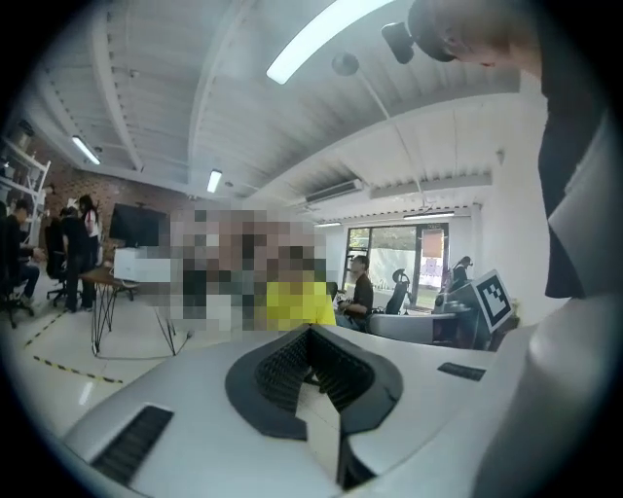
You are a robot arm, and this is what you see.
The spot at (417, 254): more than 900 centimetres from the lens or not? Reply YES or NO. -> NO.
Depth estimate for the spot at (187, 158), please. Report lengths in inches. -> 90.4 inches.
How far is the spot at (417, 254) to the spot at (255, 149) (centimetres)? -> 512.7 centimetres.
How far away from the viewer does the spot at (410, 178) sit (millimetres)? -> 2462 millimetres.
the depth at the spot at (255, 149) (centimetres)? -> 222.8 centimetres.
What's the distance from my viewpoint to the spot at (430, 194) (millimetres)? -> 2661 millimetres.
